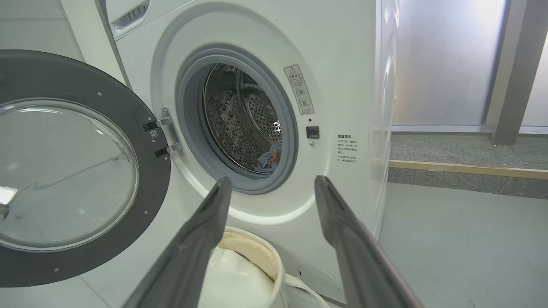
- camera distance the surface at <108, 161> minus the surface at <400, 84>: -58 centimeters.
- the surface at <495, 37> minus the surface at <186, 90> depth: 31 centimeters.
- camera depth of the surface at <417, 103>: 107 centimeters.
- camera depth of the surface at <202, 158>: 57 centimeters.
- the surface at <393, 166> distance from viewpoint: 97 centimeters.
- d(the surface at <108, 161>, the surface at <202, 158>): 21 centimeters.
